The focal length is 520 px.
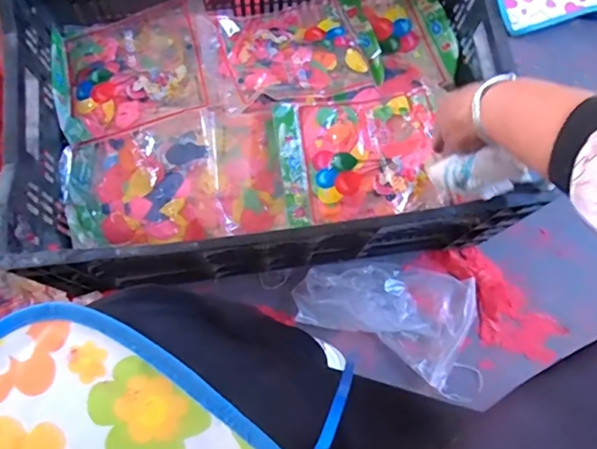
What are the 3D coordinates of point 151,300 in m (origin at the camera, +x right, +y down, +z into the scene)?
(-0.103, 0.053, 0.365)

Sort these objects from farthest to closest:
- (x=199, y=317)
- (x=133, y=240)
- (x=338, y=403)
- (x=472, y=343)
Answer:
(x=472, y=343) > (x=133, y=240) > (x=199, y=317) > (x=338, y=403)

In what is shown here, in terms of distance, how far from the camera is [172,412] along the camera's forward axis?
0.27m

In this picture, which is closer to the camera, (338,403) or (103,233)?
(338,403)

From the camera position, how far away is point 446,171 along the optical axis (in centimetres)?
52.9

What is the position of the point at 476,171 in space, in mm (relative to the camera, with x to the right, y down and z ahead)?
(173, -51, 503)

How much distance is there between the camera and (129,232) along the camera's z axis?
0.67 meters

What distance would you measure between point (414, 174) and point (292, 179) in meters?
0.15

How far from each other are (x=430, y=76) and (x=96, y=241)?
51.0 centimetres

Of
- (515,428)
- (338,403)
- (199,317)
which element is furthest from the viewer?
(199,317)

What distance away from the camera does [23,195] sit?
1.866 ft

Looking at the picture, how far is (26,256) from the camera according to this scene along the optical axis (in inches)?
20.45

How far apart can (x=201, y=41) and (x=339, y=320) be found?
0.43m

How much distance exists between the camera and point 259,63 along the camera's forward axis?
0.73 meters

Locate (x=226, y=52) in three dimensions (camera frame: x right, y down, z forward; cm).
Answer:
(-10.2, -24.3, 73.5)

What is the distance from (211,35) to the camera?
74.0cm

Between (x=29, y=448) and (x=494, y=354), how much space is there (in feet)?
2.06

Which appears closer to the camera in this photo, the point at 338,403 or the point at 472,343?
the point at 338,403

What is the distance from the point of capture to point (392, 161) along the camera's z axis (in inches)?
26.55

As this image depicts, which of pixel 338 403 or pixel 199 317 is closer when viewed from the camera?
pixel 338 403

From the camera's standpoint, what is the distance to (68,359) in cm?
27.5

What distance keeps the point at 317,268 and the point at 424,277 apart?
15.8 cm

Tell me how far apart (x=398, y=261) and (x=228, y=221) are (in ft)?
0.88
